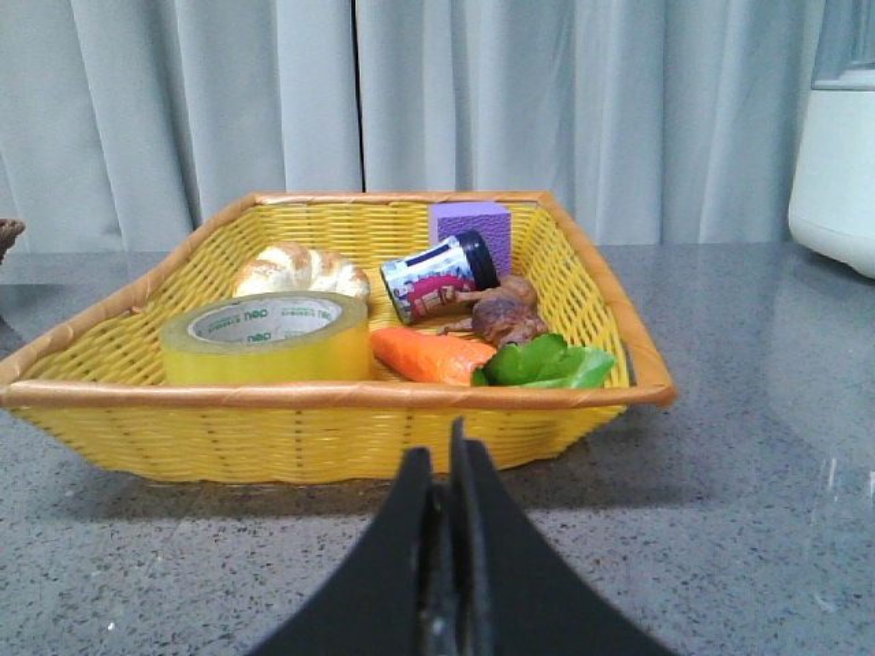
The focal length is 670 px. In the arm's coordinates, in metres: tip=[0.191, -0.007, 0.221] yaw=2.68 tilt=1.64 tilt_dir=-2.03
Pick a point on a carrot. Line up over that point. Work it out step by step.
Carrot: at (420, 356)
Where the gripper would land: below the picture
Gap right in the picture ≈ -0.016 m
Gap up in the picture ≈ 0.251 m
Picture right, in the arm's axes = (cos(yaw), sin(yaw)) = (cos(2.68), sin(2.68)) = (-0.895, 0.445)
Picture up, in the arm's axes = (-sin(yaw), cos(yaw)) = (-0.445, -0.895)
Move = gap right * picture right + gap up * picture up = -0.016 * (-0.895, 0.445) + 0.251 * (-0.445, -0.895) = (-0.097, -0.232) m
New position = tip + move = (0.191, -0.007) + (-0.097, -0.232) = (0.094, -0.239) m
Distance to move = sqrt((-0.097)^2 + (-0.232)^2) = 0.251 m
Lined up to begin with (within 0.02 m)? 0.251 >= 0.02, so no
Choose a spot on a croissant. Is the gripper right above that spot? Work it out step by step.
Croissant: at (287, 265)
Where the gripper would land: below the picture
Gap right in the picture ≈ -0.117 m
Gap up in the picture ≈ 0.384 m
Picture right, in the arm's axes = (cos(yaw), sin(yaw)) = (cos(2.68), sin(2.68)) = (-0.895, 0.445)
Picture up, in the arm's axes = (-sin(yaw), cos(yaw)) = (-0.445, -0.895)
Move = gap right * picture right + gap up * picture up = -0.117 * (-0.895, 0.445) + 0.384 * (-0.445, -0.895) = (-0.066, -0.396) m
New position = tip + move = (0.191, -0.007) + (-0.066, -0.396) = (0.125, -0.403) m
Distance to move = sqrt((-0.066)^2 + (-0.396)^2) = 0.401 m
Lined up (within 0.02 m)? 0.401 >= 0.02, so no
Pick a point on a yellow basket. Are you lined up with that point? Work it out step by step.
Yellow basket: at (92, 406)
Where the gripper would land: below the picture
Gap right in the picture ≈ -0.141 m
Gap up in the picture ≈ 0.142 m
Picture right, in the arm's axes = (cos(yaw), sin(yaw)) = (cos(2.68), sin(2.68)) = (-0.895, 0.445)
Picture up, in the arm's axes = (-sin(yaw), cos(yaw)) = (-0.445, -0.895)
Move = gap right * picture right + gap up * picture up = -0.141 * (-0.895, 0.445) + 0.142 * (-0.445, -0.895) = (0.063, -0.190) m
New position = tip + move = (0.191, -0.007) + (0.063, -0.190) = (0.254, -0.197) m
Distance to move = sqrt(0.063^2 + (-0.190)^2) = 0.200 m
Lined up (within 0.02 m)? 0.200 >= 0.02, so no
